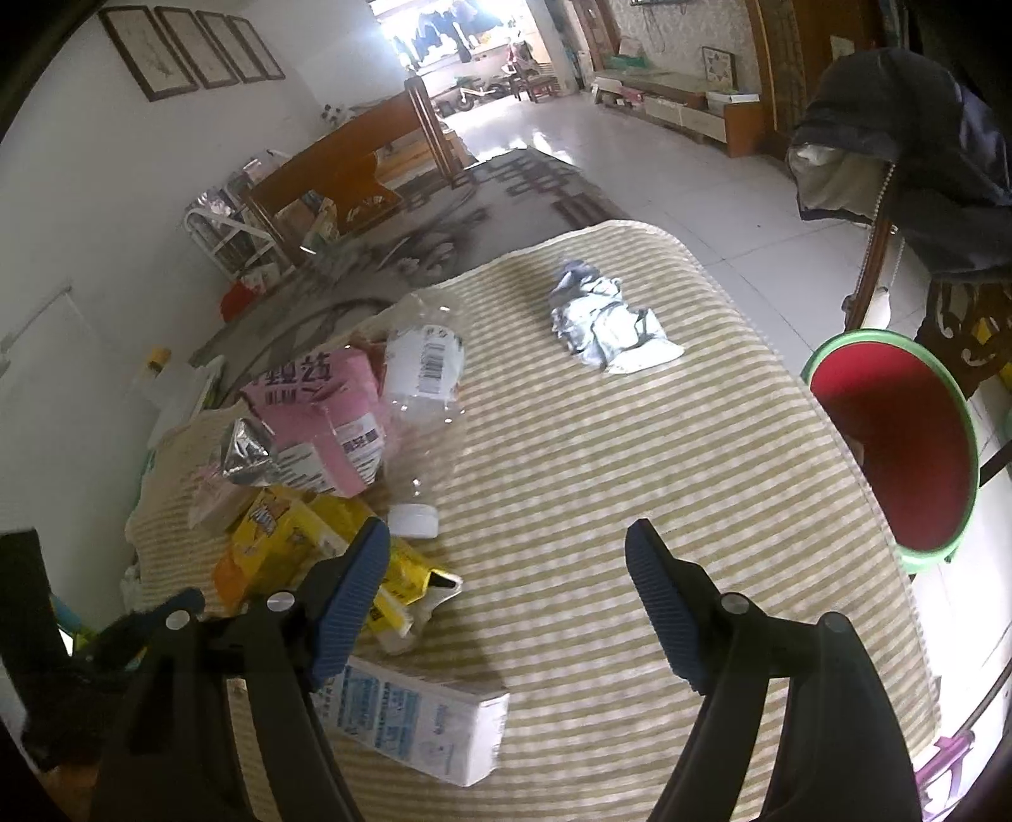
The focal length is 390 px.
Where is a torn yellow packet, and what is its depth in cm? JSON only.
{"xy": [405, 588], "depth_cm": 20.2}
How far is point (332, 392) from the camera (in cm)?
19.1
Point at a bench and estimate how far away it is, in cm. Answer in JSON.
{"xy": [327, 169], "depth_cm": 56.3}
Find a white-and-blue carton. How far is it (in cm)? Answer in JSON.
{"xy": [417, 721], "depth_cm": 14.6}
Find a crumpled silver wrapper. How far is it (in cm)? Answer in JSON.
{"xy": [606, 322], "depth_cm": 21.8}
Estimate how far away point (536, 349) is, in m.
0.291
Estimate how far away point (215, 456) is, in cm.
37.7
